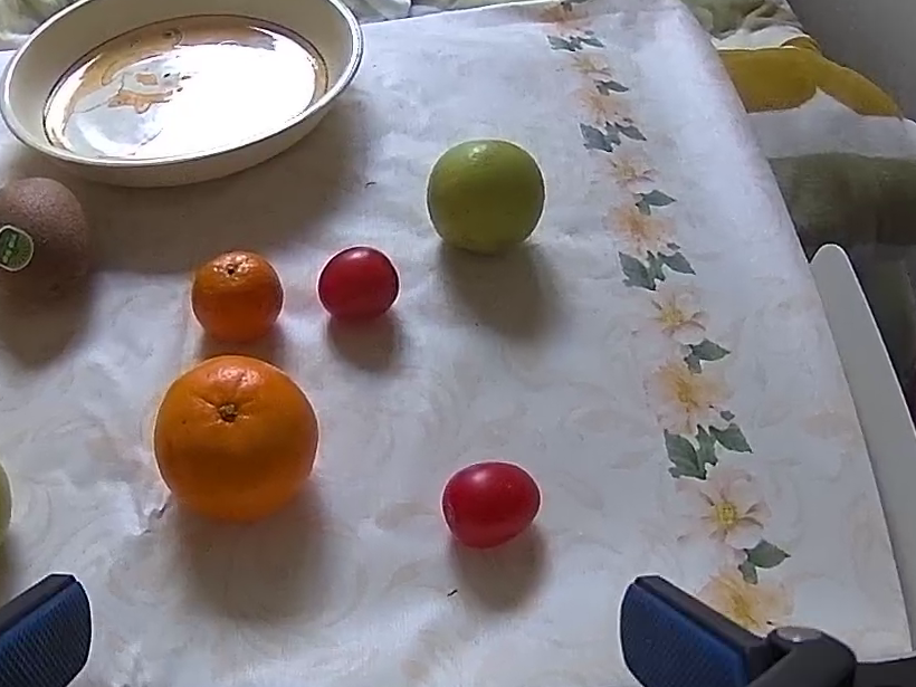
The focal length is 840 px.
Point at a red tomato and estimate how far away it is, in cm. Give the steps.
Position in the image: (490, 498)
Endpoints: (442, 505), (538, 505)
Apparent span = 538 - 442 = 96 px
Physical span ≈ 3.3 cm
Distance = focal length × physical span / apparent span = 840 × 3.3 / 96 = 28.9 cm
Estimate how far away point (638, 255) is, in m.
0.371
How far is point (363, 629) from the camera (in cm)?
27.2
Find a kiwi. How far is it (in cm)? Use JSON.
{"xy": [31, 236], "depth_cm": 33.3}
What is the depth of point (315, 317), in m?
0.352
